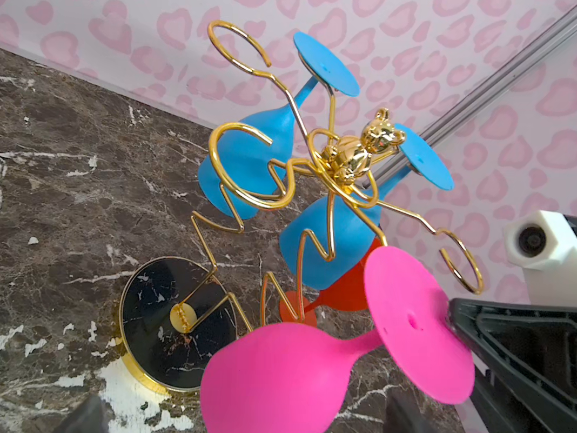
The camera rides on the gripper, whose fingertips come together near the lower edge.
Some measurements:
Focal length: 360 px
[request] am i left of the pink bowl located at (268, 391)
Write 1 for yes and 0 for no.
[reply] 1
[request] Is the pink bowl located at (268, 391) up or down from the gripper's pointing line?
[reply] down
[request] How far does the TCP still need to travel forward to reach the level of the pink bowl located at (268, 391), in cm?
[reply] 9.9
